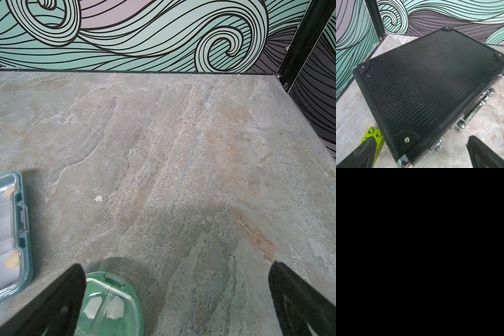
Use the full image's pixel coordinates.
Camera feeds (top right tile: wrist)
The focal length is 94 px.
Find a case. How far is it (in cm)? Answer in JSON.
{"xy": [427, 87], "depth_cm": 16.5}
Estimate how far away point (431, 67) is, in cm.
19.1
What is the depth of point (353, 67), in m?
0.19
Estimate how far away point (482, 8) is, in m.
0.32
